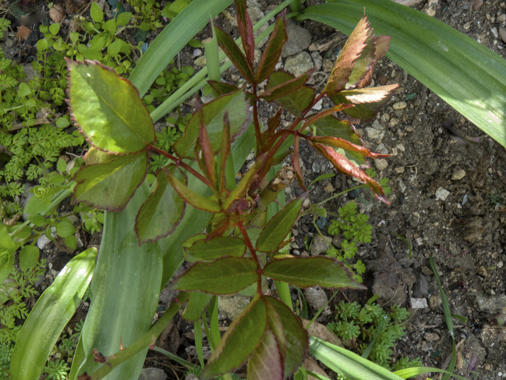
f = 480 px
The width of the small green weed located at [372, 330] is 45 mm.
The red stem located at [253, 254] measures 2 mm across.
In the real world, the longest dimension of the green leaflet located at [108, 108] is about 44 mm.
